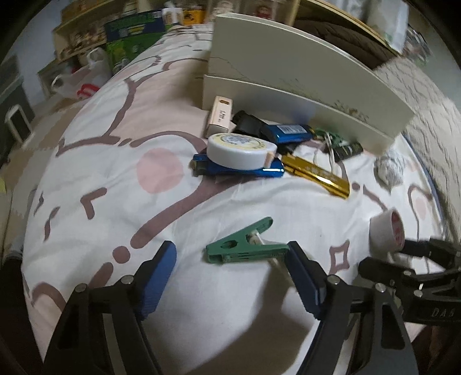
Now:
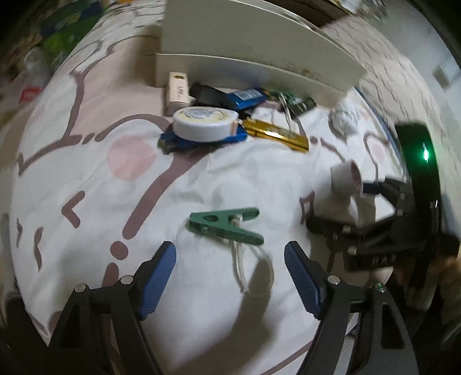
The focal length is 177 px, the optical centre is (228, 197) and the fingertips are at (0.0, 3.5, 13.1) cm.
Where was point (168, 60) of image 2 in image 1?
[216, 84]
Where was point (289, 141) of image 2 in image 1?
[329, 184]
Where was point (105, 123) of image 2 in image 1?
[144, 132]
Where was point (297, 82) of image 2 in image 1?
[344, 122]
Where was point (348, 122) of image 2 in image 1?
[393, 170]
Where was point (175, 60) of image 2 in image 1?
[223, 85]
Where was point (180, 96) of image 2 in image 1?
[221, 120]
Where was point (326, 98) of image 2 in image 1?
[373, 143]
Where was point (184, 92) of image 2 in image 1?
[226, 117]
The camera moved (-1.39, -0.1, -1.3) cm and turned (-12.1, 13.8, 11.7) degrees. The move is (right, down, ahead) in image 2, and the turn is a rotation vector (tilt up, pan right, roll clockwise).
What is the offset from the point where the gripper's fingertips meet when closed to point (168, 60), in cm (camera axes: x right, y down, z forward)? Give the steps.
In image 1: (216, 84)
Lens distortion: too large to triangulate
Depth ≈ 13.8 cm
Right of the camera ≈ -6.5 cm
Down from the camera ≈ -14.5 cm
Offset = (right, down, depth) − fingertips = (-6.5, -14.5, 13.8) − (0.0, 3.5, 13.1) = (-6.5, -18.0, 0.7) cm
Is that point where the fingertips would close? no
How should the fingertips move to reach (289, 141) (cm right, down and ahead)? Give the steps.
In image 1: (329, 184)
Lens distortion: too large to triangulate
Depth ≈ 17.6 cm
Right of the camera ≈ 6.5 cm
Down from the camera ≈ -6.1 cm
Offset = (right, down, depth) − fingertips = (6.5, -6.1, 17.6) − (0.0, 3.5, 13.1) = (6.5, -9.6, 4.5) cm
Is that point where the fingertips would close? no
